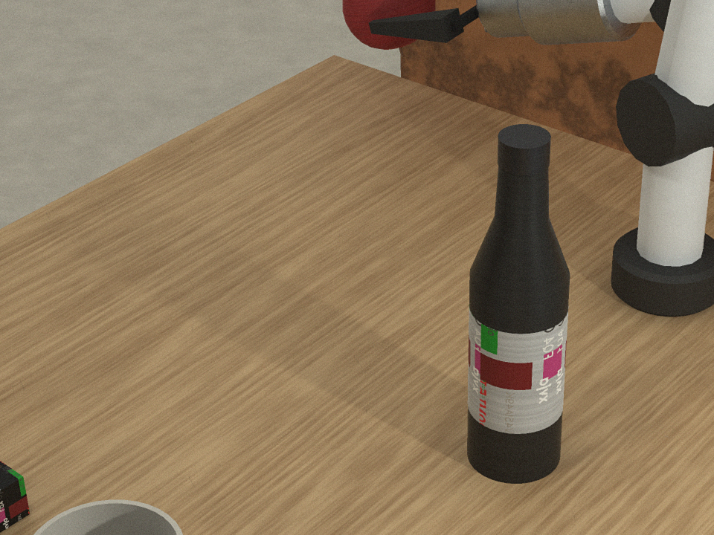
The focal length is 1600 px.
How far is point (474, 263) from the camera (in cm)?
95.5
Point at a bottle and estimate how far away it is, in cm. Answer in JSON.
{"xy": [518, 321], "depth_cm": 94.1}
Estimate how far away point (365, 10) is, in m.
1.368
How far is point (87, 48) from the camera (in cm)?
352.7
